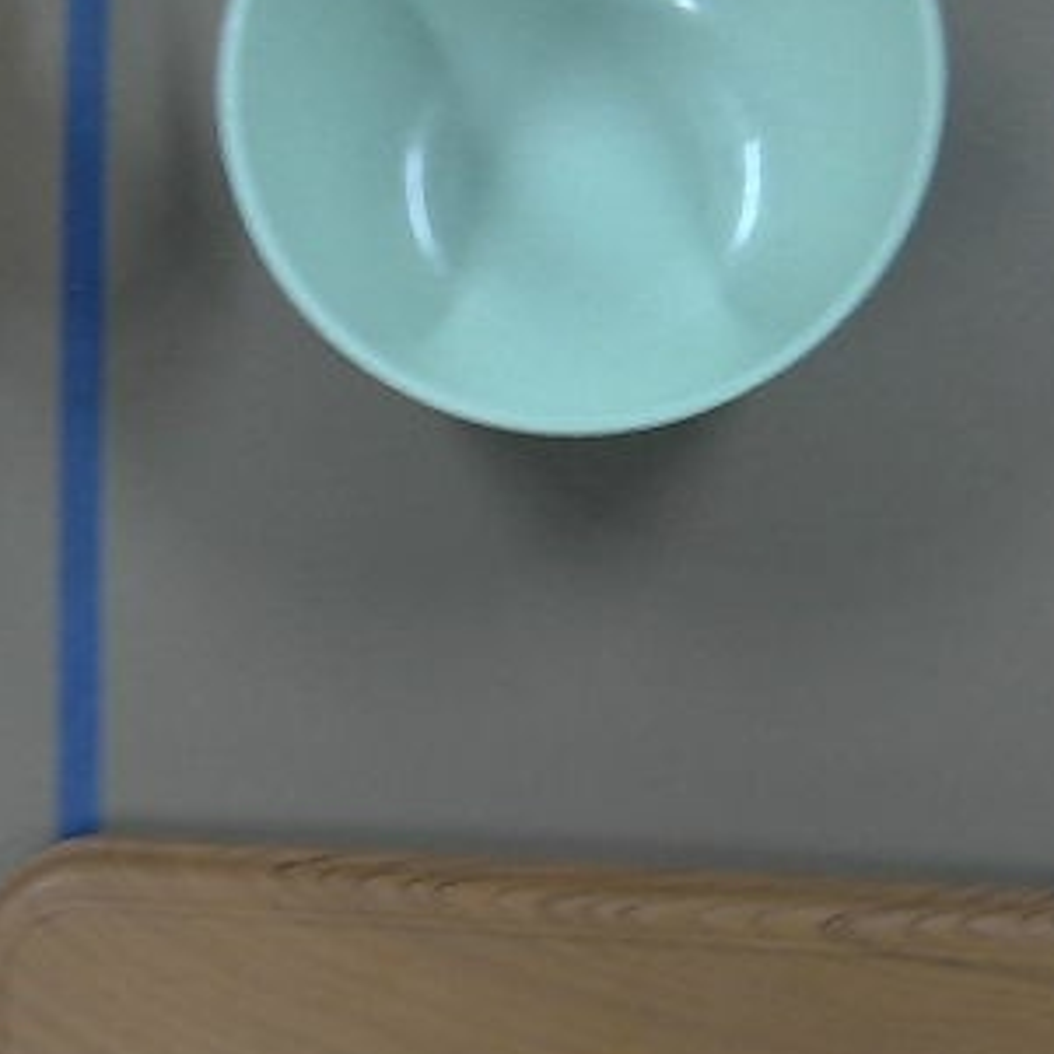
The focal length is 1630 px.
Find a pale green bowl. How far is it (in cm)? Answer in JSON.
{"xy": [579, 117], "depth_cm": 35.5}
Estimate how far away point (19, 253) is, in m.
0.373
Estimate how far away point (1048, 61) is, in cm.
35.5
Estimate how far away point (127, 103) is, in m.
0.373
